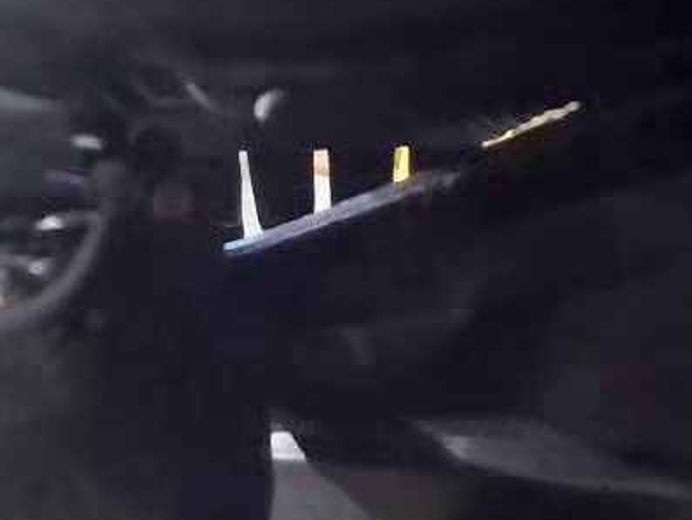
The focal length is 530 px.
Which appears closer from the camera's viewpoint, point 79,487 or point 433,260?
point 79,487

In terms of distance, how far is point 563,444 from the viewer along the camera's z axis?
76 millimetres

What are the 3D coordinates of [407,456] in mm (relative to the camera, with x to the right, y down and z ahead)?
(9, 28, 80)

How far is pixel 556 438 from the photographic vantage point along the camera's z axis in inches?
2.98

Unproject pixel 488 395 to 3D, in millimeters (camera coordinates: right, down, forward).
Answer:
(19, 19, 77)

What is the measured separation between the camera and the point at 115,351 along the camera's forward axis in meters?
0.05

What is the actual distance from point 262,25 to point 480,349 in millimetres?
52

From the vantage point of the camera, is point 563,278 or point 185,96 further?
point 563,278

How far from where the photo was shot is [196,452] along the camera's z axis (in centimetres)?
6.2

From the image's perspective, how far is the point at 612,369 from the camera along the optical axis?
0.07m

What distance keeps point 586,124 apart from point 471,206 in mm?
17

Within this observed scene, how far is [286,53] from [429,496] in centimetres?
6.4

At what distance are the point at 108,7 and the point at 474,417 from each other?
0.07 metres

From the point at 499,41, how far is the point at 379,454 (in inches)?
2.30

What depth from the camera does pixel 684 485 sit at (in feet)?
0.24

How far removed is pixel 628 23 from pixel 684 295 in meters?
0.04

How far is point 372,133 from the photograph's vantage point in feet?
0.20

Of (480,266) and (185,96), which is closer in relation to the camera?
(185,96)

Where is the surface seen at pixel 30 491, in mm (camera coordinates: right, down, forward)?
(-34, 25, 55)

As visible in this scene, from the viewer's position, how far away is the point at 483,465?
78mm

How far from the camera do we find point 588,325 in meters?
0.07
